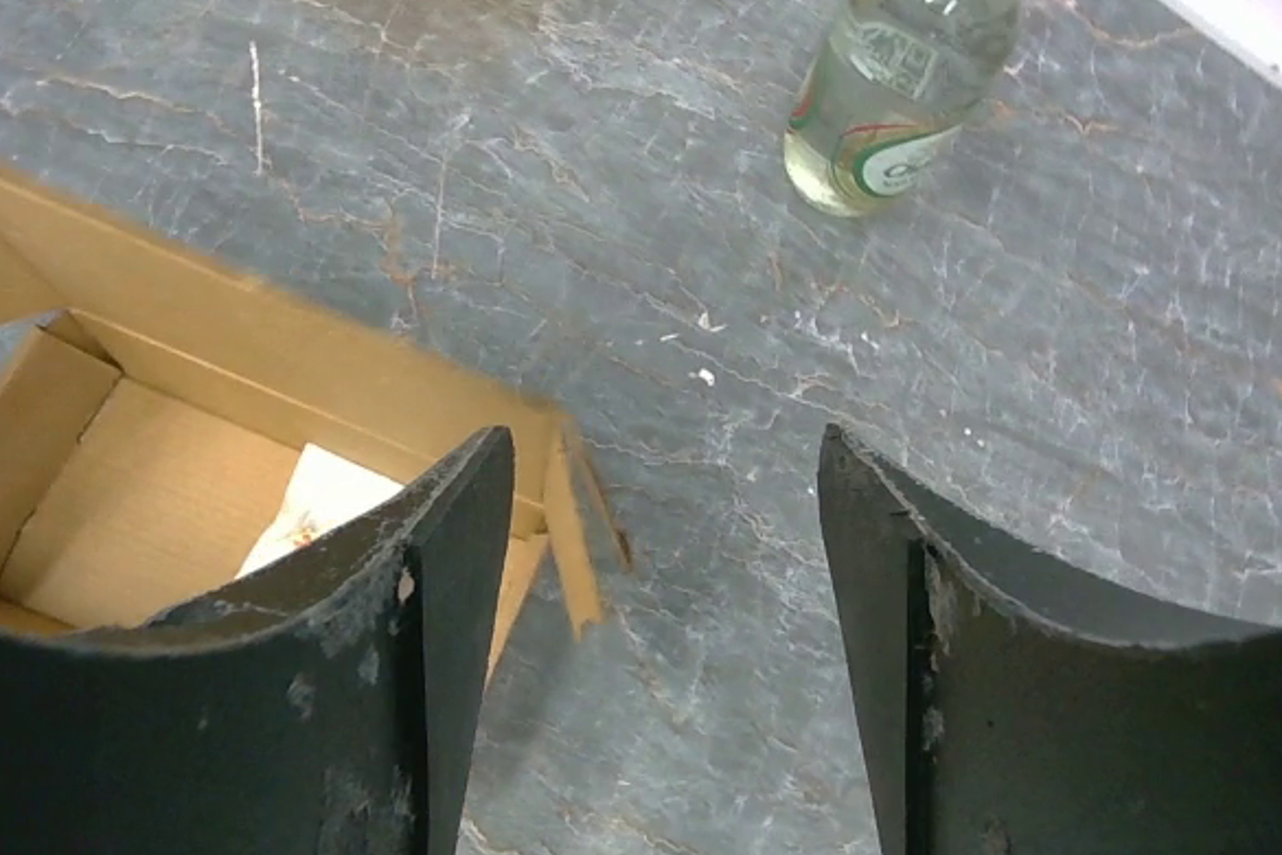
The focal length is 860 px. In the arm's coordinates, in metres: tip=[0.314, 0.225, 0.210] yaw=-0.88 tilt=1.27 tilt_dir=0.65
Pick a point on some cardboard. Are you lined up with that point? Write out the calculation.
Cardboard: at (150, 419)
Going straight down, the gripper lands at: (597, 584)
Offset right in the image ≈ -0.171 m
Offset up in the image ≈ 0.058 m
Image right, in the arm's axes = (cos(yaw), sin(yaw)) = (cos(-0.88), sin(-0.88)) = (0.637, -0.771)
Image up, in the arm's axes = (-sin(yaw), cos(yaw)) = (0.771, 0.637)
Move = offset right × image right + offset up × image up = -0.171 × (0.637, -0.771) + 0.058 × (0.771, 0.637) = (-0.064, 0.169) m
Goal = tip + move = (0.314, 0.225) + (-0.064, 0.169) = (0.250, 0.394) m
Length of the move = √((-0.064)² + 0.169²) = 0.181 m
Lined up (within 0.02 m)? 0.181 ≥ 0.02, so no
